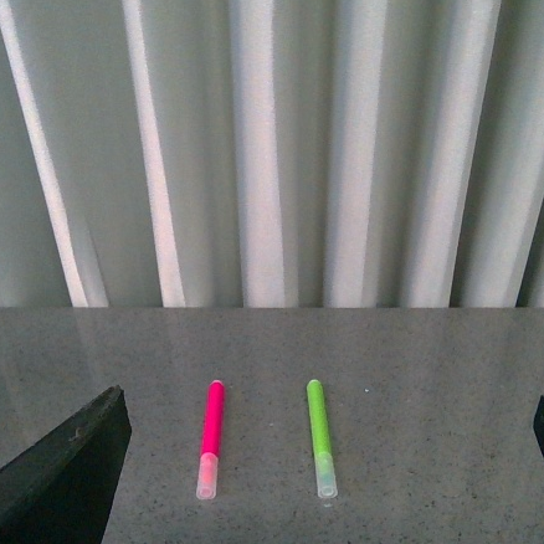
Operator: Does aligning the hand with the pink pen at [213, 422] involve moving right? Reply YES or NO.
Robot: NO.
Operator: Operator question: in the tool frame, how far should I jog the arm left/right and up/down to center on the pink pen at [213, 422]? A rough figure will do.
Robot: Left: 0.07 meters / down: 0.27 meters.
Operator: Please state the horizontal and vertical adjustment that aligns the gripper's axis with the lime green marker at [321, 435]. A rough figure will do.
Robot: Right: 0.02 meters / down: 0.27 meters.
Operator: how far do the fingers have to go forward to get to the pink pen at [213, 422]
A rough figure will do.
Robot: 0.26 meters.
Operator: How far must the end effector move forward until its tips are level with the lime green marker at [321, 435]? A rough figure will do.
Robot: 0.25 meters.
